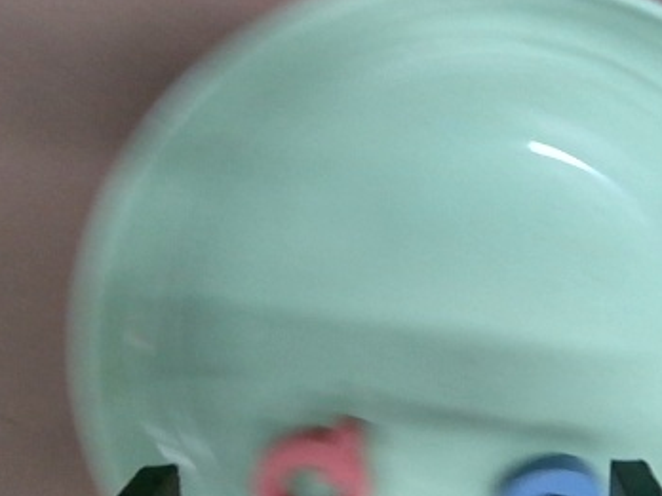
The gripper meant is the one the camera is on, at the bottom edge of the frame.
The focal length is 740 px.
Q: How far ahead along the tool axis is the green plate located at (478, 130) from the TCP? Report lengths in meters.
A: 0.034 meters
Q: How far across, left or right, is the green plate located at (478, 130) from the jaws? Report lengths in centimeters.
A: Right 2.0 centimeters
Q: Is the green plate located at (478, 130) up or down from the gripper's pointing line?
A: Up
